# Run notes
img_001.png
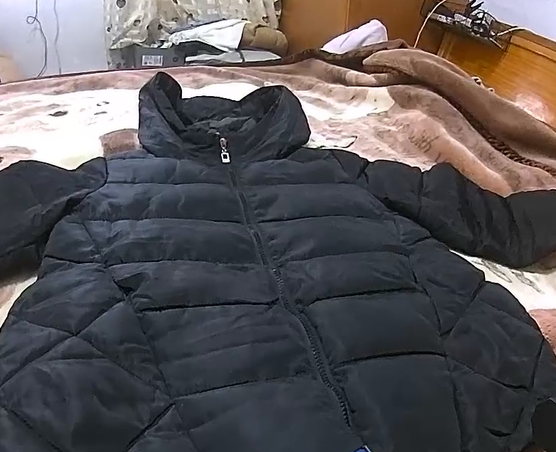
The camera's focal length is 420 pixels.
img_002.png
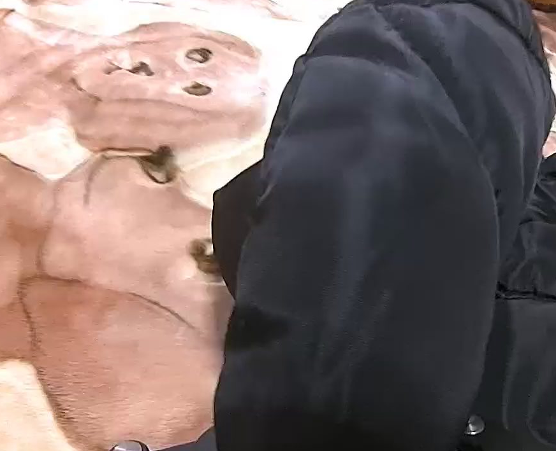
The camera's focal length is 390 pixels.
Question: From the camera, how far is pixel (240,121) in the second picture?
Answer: About 33.2 centimetres

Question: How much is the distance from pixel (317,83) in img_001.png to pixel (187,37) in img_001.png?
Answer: About 91.9 centimetres

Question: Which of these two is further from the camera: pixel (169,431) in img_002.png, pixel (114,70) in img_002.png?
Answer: Pixel (114,70) in img_002.png

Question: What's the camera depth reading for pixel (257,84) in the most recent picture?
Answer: About 36.1 centimetres

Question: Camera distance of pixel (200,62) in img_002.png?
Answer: About 36.4 centimetres

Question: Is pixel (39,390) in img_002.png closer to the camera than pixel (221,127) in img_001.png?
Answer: Yes

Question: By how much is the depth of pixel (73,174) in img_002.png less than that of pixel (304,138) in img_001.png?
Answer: 41.0 centimetres

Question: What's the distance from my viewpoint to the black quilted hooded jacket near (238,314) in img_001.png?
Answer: About 33.8 centimetres

